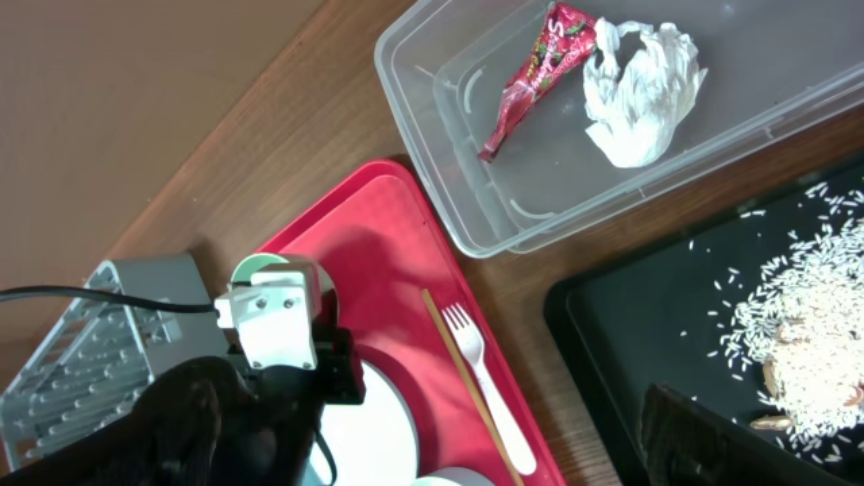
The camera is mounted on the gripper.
(1) Say whether the arm needs to shift left or right to align with the white napkin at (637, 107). Use a full sentence.
Solution: To grasp the white napkin, the jaws have to slide right.
(2) Report the horizontal and vertical correction that brings the gripper in line with the red wrapper. Use inches. Use a full sentence.
Solution: Aiming the tool tip at the red wrapper without moving forward requires 4.1 in right and 2.8 in up.
(3) What is the current distance between the fingertips and the large round white plate at (367, 431), in inches? Reply in plain English.
Solution: Distance from the fingertips to the large round white plate at (367, 431): 16.1 in.
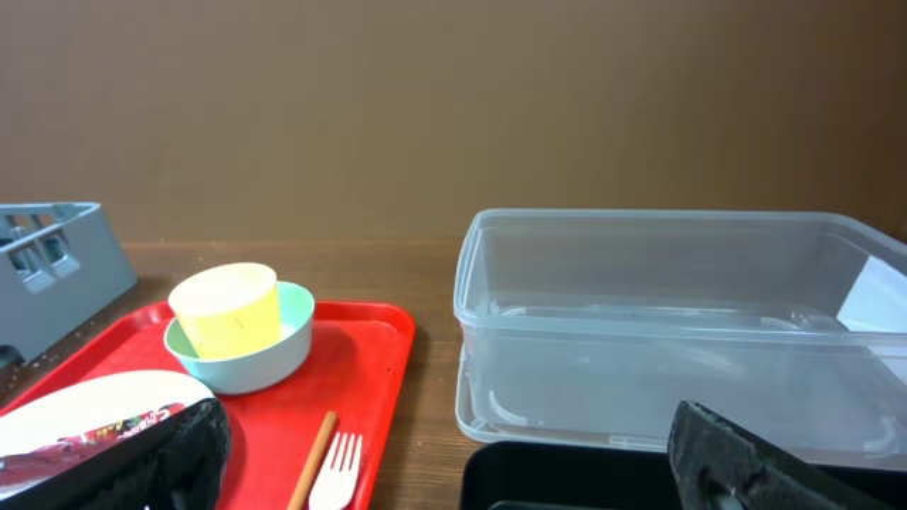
(4) Say whether the arm needs to shift left or right to align with the red tray at (347, 380). Use a full sentence.
Solution: To grasp the red tray at (347, 380), the jaws have to slide left.
(5) Report the horizontal and vertical correction that brings the gripper in line with the black tray at (520, 475). Use inches. Use a full sentence.
Solution: Aiming the tool tip at the black tray at (520, 475) without moving forward requires 1.6 in right and 6.2 in down.
(6) What is the current distance between the fingertips and the small white bowl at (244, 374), in inches? Reply in plain English.
Solution: Distance from the fingertips to the small white bowl: 11.9 in.
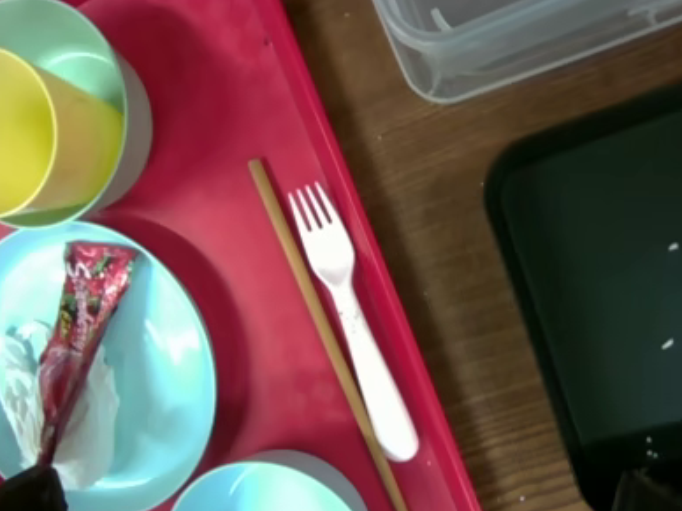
(7) Say whether the arm needs to shift left or right to align with the red wrapper. Use a full sentence.
Solution: To grasp the red wrapper, the jaws have to slide left.
(8) Report the horizontal and vertical correction that brings the gripper in line with the red tray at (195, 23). Use inches. Use a full sentence.
Solution: Aiming the tool tip at the red tray without moving forward requires 3.2 in left and 2.9 in up.
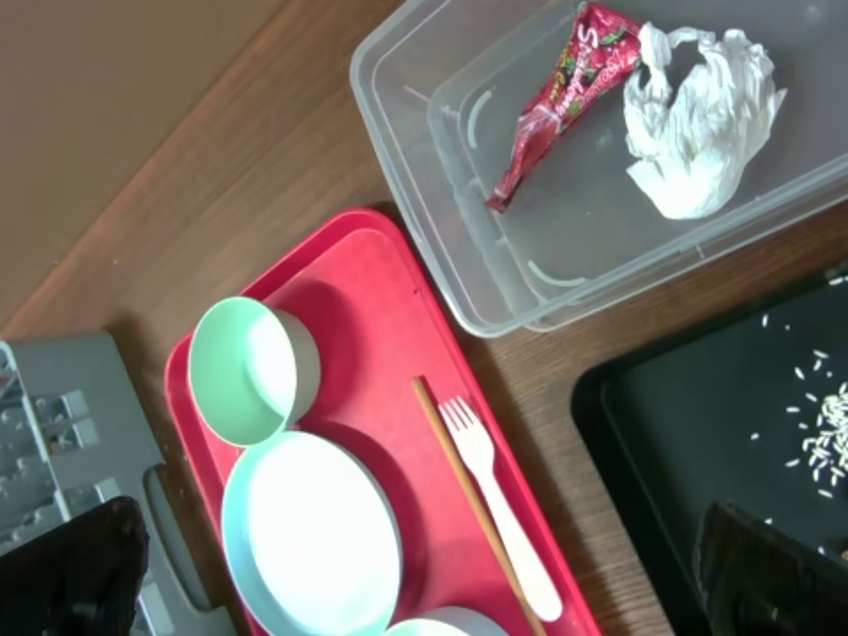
(9) Say whether the arm needs to shift left or right to align with the large round white plate at (310, 529). Use a full sentence.
Solution: To grasp the large round white plate at (310, 529), the jaws have to slide left.
(10) Report the horizontal and vertical correction that brings the gripper in line with the red wrapper. Use inches. Use a full sentence.
Solution: Aiming the tool tip at the red wrapper without moving forward requires 4.1 in right and 2.9 in up.
